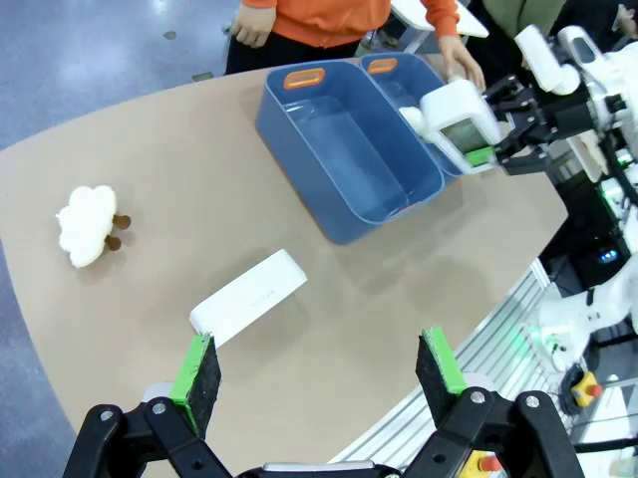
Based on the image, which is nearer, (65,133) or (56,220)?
(56,220)

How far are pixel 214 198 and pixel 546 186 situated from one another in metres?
0.892

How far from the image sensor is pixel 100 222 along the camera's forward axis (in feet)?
1.238

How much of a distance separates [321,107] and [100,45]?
69.53 inches

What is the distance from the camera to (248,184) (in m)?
0.514

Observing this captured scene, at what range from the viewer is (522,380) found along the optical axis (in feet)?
2.547

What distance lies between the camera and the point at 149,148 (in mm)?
472

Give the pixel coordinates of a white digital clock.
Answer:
[460,119]

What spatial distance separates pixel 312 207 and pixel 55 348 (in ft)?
1.301

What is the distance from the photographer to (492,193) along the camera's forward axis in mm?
745

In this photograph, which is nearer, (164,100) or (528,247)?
(164,100)

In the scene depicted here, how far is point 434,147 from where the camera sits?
702 mm

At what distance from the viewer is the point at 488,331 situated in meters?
0.775

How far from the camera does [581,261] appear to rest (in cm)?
234.1

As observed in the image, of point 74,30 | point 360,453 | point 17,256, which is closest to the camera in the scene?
point 17,256

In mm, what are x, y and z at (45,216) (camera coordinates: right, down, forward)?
(-361, -37, 381)

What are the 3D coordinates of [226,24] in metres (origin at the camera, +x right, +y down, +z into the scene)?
(-0.574, -1.380, 1.923)

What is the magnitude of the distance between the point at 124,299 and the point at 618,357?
10.796 ft
